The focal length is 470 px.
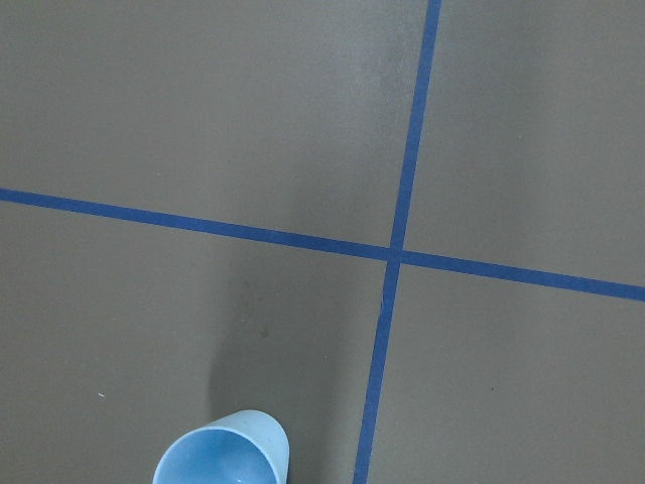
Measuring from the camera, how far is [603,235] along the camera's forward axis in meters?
0.34

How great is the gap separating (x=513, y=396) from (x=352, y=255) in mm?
153

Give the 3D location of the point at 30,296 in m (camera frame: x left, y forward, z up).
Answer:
(0.236, 0.374, -0.046)

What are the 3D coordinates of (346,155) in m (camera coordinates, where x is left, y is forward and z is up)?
(-0.018, 0.359, 0.065)

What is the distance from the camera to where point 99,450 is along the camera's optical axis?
0.36 metres

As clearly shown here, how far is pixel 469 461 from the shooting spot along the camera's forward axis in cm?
33.2

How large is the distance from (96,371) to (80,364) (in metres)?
0.01

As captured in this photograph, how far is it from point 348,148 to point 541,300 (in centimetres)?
18.2

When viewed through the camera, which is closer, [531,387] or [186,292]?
[531,387]

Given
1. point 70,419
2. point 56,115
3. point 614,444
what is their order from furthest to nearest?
point 56,115 → point 70,419 → point 614,444

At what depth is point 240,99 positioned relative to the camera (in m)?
0.37

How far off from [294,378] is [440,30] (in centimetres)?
28.9

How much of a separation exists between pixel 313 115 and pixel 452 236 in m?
0.14

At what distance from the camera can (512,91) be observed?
0.35 meters

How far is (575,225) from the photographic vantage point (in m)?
0.34

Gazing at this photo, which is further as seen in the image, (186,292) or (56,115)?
(56,115)

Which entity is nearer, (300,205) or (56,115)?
(300,205)

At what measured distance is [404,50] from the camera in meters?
0.36

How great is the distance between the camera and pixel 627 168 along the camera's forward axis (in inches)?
13.32

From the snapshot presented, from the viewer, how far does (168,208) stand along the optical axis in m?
0.37

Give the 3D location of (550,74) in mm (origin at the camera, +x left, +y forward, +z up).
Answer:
(-172, 350, 125)

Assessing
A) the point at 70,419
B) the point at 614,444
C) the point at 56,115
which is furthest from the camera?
the point at 56,115

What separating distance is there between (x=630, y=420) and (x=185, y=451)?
30.3 cm
